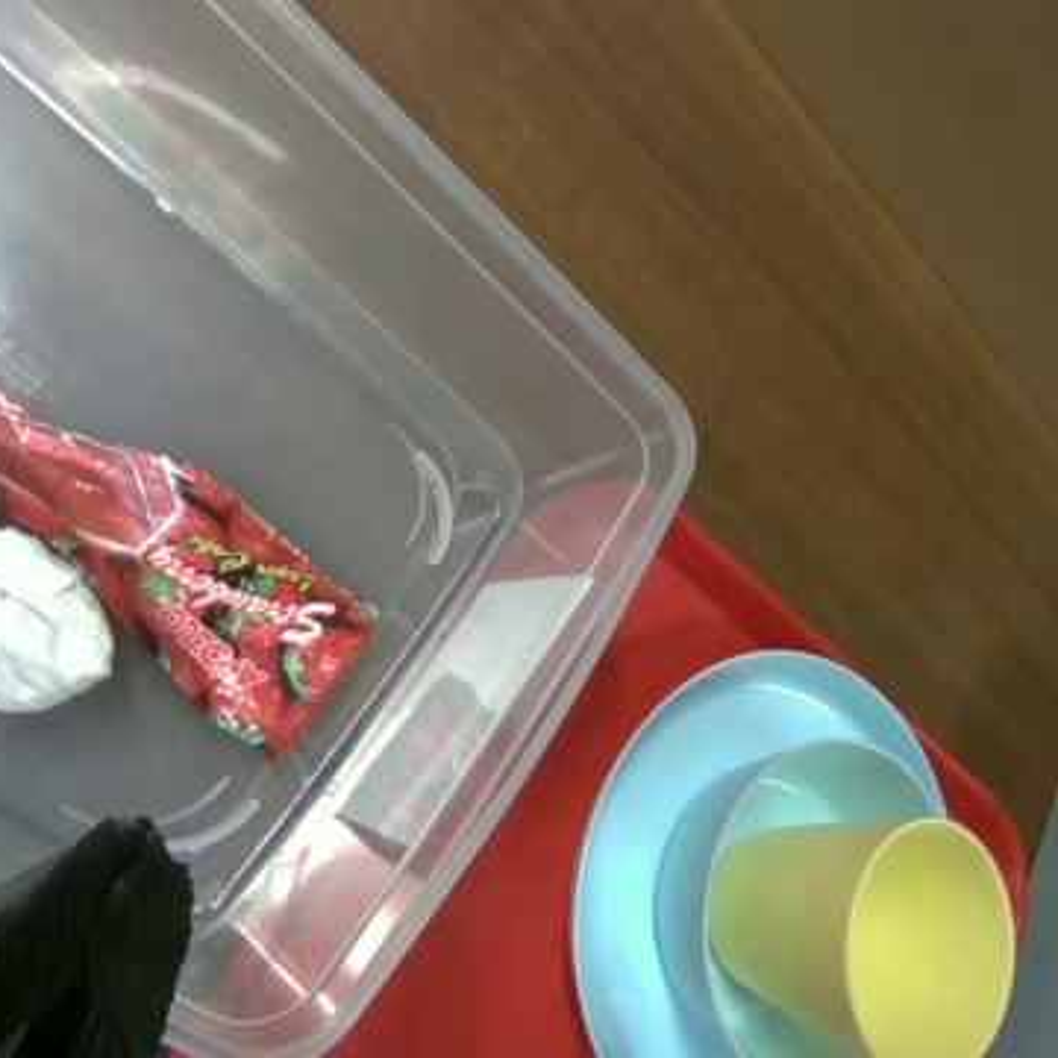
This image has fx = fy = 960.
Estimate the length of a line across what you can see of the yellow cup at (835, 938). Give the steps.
Real span ≈ 9.7 cm
Edge pixels: (712, 938), (1012, 938)
Span in pixels = 1012 − 712 = 300 px
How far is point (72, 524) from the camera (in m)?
0.25
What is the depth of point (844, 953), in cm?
27.0
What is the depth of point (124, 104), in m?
0.29
